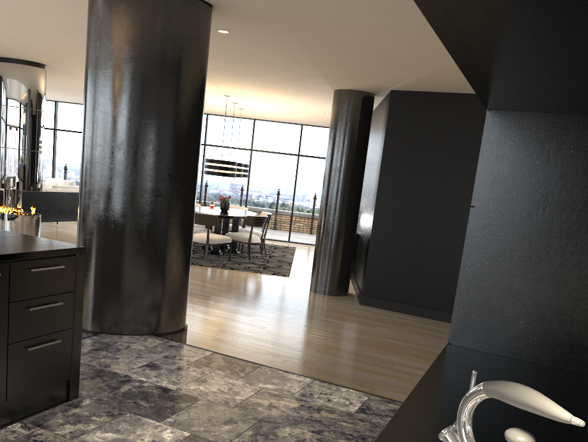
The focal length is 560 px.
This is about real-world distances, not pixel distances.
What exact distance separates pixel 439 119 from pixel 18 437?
5.78 m

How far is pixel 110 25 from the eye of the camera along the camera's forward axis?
405 cm

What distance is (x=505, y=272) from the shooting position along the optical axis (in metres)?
1.92

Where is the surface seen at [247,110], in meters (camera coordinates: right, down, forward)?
(-0.94, -2.20, 11.54)

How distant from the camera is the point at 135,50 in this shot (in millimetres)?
4070

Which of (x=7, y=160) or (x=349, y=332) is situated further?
(x=7, y=160)

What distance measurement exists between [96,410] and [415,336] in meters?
3.96

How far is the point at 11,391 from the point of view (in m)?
2.62

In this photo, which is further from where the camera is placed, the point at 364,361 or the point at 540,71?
the point at 364,361

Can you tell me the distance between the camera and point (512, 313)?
191 centimetres

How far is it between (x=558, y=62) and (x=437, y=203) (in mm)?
5883

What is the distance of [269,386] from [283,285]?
4523 millimetres

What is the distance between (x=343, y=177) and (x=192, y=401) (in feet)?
16.0

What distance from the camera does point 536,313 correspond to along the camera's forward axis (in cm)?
188

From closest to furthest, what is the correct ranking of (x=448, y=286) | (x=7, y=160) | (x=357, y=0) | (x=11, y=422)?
(x=11, y=422)
(x=357, y=0)
(x=448, y=286)
(x=7, y=160)

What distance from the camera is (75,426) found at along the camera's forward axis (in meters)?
2.70

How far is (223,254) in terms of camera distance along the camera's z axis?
10.1 meters

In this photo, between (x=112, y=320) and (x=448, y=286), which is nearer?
(x=112, y=320)

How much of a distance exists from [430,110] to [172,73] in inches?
149

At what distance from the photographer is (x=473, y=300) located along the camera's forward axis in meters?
1.96

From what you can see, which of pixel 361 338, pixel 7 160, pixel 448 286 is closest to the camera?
pixel 361 338

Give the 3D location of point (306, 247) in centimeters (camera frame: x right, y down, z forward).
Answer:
(29, 61, 1277)

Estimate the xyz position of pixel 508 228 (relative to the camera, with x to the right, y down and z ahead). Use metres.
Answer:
(0.72, 0.03, 1.91)
